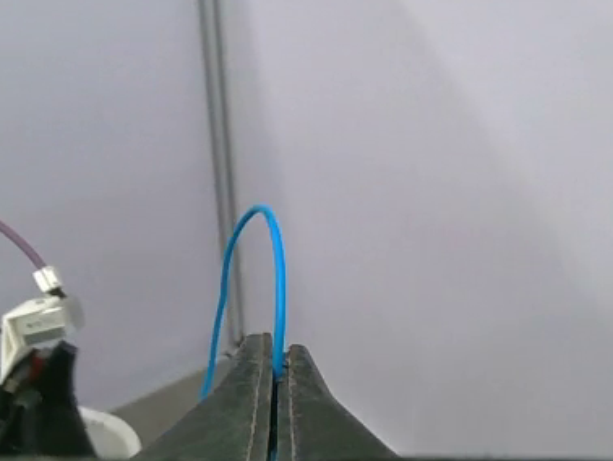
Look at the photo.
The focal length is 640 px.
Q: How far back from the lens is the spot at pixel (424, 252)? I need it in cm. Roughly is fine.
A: 76
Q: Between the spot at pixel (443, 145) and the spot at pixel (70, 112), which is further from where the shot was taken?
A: spot at pixel (70, 112)
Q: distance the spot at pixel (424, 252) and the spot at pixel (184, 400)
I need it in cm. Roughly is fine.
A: 51
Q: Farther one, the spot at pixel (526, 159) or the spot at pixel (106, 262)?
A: spot at pixel (106, 262)
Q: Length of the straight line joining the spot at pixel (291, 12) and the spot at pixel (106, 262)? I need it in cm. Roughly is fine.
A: 47
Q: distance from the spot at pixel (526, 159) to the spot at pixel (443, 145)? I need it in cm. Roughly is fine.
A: 10
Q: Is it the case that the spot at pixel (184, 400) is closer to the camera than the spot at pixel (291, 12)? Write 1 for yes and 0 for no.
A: 0
